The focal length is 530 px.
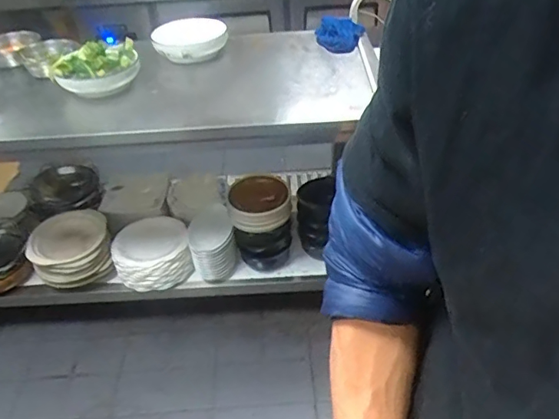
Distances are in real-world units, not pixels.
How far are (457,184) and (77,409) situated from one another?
1.581m

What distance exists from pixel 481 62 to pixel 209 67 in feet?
4.589

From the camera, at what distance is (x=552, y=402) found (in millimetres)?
261

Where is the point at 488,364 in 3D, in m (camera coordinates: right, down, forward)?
(0.122, 0.090, 0.306)

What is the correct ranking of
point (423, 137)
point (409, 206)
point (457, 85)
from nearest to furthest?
point (457, 85) → point (423, 137) → point (409, 206)

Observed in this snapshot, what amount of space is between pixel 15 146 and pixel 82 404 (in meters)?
0.806

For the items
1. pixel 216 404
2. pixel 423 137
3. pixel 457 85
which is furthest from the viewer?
pixel 216 404

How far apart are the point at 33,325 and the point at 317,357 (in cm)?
97.4

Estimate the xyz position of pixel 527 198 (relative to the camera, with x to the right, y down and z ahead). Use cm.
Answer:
(11.1, -0.5, 23.7)

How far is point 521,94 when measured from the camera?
0.228m

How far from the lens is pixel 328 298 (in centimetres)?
43.0

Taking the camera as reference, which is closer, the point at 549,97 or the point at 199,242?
the point at 549,97

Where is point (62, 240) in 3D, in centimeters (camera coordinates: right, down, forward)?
(-70.9, 10.2, 171.8)

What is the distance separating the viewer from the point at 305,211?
5.709 feet

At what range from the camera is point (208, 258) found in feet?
5.372

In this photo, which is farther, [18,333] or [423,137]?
[18,333]

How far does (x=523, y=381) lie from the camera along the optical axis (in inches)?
11.03

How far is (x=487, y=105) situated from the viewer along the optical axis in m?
0.241

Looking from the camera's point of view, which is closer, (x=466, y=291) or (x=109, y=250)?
(x=466, y=291)

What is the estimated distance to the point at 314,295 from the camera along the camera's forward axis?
1769mm

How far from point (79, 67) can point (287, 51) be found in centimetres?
60.6

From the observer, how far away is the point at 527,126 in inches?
9.02

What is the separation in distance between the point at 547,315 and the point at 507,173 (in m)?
0.069
